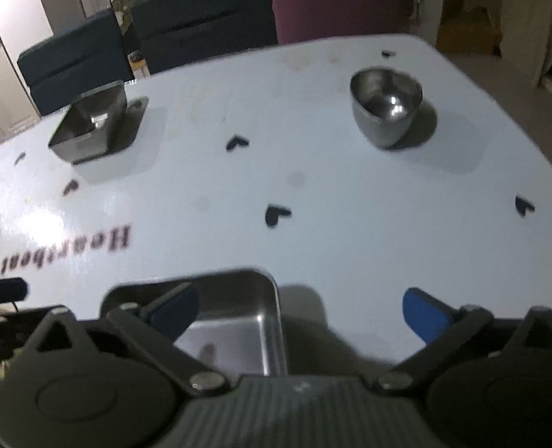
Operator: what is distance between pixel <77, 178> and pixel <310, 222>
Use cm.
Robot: ~30.4 centimetres
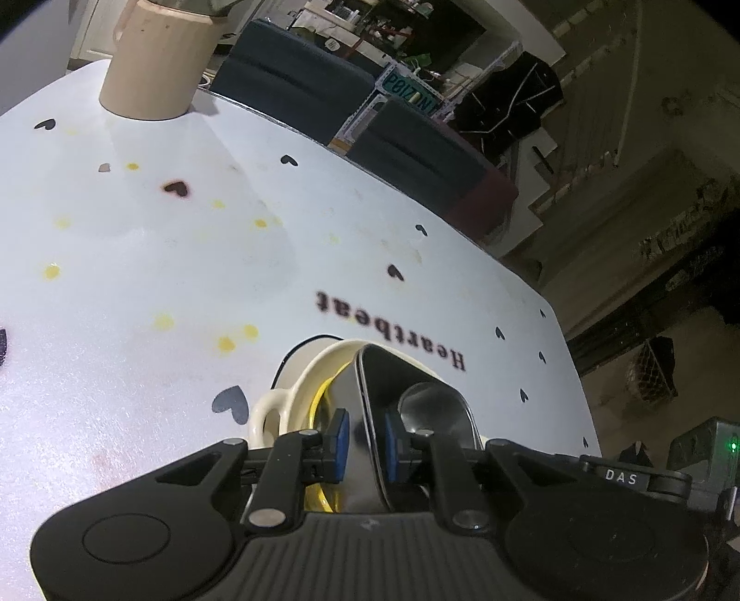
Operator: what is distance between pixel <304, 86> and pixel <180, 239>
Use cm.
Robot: ~67.9 centimetres
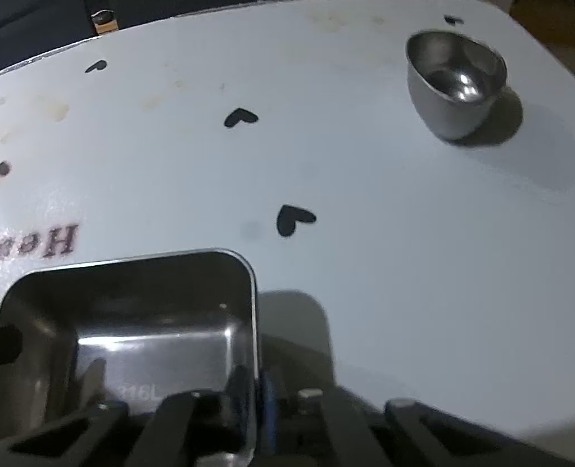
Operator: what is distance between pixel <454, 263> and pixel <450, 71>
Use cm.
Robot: ~16.7 centimetres
